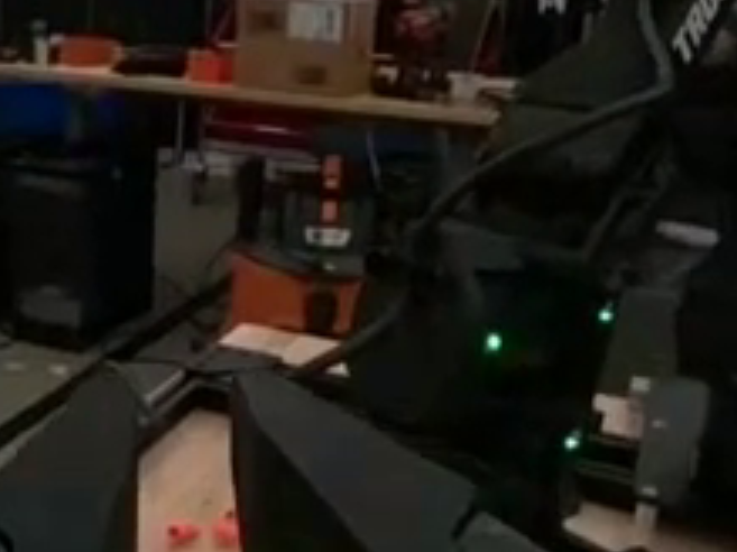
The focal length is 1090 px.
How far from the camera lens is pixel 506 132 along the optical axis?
0.515 metres

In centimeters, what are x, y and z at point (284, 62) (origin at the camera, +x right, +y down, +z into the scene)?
(-22.6, -56.1, 287.4)

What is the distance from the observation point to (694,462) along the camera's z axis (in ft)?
2.437

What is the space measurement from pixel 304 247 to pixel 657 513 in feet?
6.364

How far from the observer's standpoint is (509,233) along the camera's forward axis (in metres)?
0.500

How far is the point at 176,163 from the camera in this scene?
4.500m

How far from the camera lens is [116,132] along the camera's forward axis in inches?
130.71

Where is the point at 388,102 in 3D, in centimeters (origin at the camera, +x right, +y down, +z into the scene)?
(3.7, -42.2, 271.8)

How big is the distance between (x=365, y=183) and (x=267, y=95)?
0.337 meters

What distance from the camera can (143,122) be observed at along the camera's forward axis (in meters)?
3.342

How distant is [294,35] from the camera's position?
9.381ft

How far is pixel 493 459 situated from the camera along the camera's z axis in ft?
1.653

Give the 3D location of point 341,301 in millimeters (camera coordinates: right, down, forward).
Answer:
(-75, 58, 2644)

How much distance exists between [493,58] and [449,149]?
1.006ft

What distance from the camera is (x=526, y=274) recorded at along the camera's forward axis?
0.476 m

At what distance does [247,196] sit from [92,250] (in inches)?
17.79
